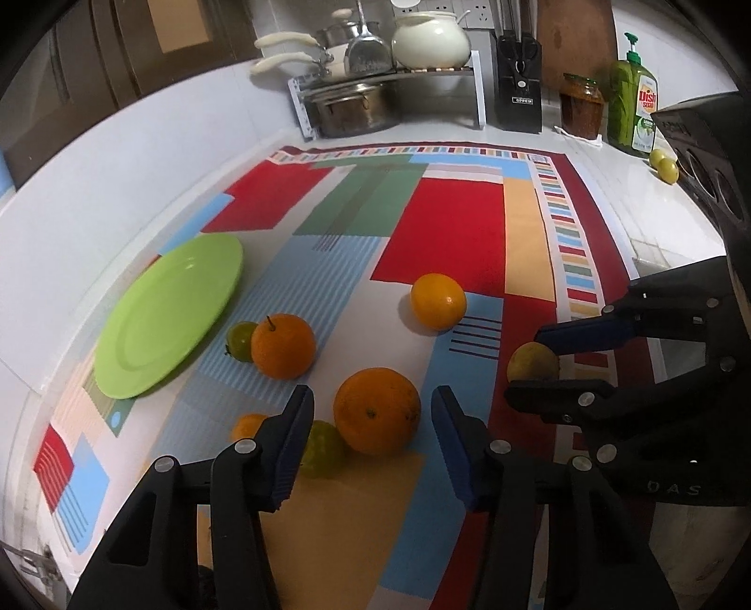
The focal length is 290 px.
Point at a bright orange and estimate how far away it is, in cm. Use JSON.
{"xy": [376, 405], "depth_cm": 11.8}
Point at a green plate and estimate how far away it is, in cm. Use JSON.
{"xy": [168, 310], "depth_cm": 24.9}
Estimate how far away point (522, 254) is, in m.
0.21
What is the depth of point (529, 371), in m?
0.12
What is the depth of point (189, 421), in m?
0.17
